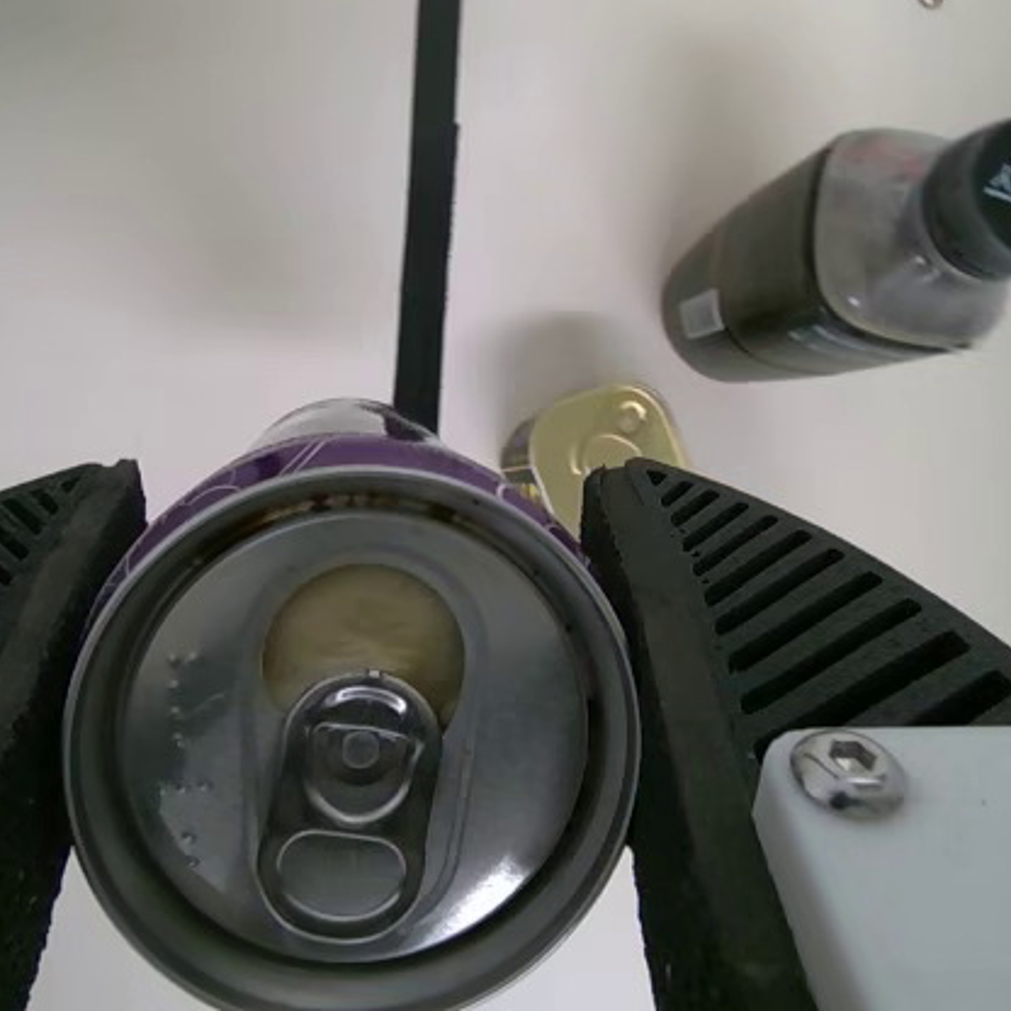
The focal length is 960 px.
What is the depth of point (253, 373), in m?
0.36
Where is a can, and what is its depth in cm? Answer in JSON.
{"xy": [353, 708], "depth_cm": 8.9}
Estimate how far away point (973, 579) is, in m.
0.42
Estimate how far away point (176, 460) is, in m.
0.36
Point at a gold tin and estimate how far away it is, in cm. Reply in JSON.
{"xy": [608, 426], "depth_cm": 34.1}
